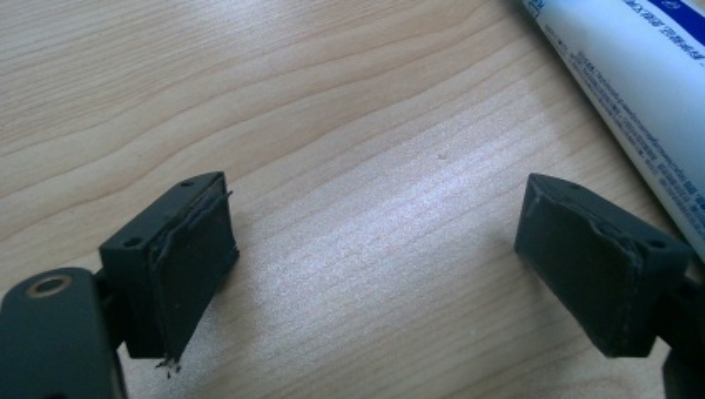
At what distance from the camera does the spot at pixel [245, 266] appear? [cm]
The camera is 10.1 centimetres from the spot at pixel [245, 266].
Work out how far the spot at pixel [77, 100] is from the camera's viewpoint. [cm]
It's roughly 12.3 centimetres from the lens.
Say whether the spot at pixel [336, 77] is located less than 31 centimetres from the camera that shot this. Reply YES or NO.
YES.
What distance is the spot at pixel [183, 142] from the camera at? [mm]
It's about 117 millimetres away.
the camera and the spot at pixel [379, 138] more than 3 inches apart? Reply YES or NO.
YES.
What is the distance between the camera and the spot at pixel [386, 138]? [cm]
It's about 11.9 centimetres away.
